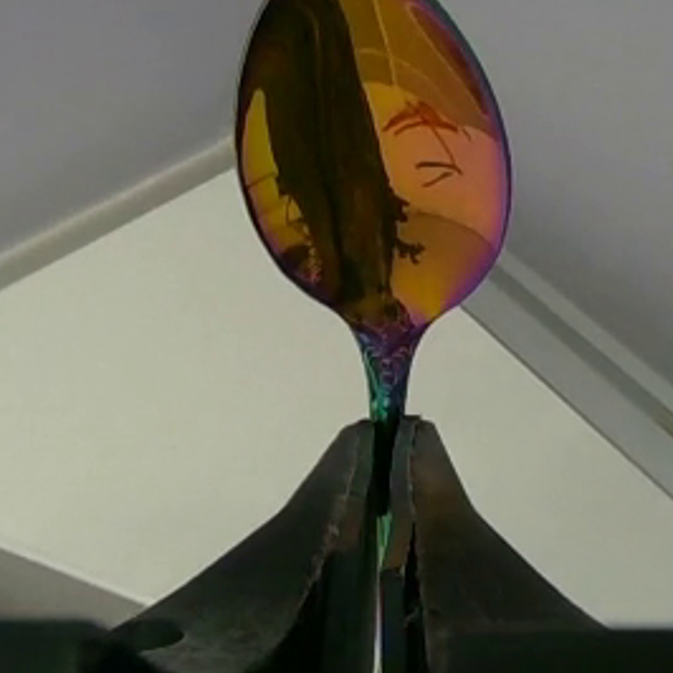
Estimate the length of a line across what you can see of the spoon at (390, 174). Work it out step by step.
Physical span ≈ 3.3 cm
Edge pixels: (270, 248), (497, 110)
Apparent span = sqrt((497 - 270)^2 + (248 - 110)^2) = 266 px
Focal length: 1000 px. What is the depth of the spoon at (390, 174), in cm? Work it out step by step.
Distance from the camera = focal length * physical span / apparent span = 1000 * 3.3 / 266 = 12.4 cm
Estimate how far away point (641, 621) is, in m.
0.346
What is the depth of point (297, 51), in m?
0.116
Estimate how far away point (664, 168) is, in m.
0.388
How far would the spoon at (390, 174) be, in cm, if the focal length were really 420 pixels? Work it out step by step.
Distance from the camera = focal length * physical span / apparent span = 420 * 3.3 / 266 = 5.2 cm
